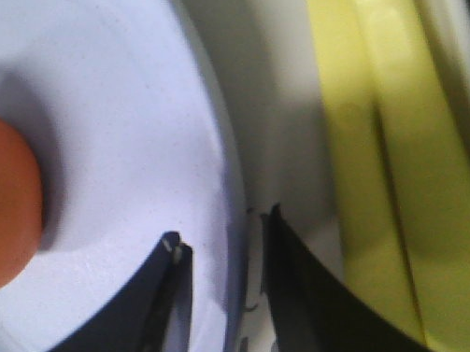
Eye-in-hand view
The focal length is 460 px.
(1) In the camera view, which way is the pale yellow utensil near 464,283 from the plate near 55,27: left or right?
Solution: right
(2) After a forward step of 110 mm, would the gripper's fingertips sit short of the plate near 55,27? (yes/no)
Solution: no
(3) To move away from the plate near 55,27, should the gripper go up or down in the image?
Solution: down
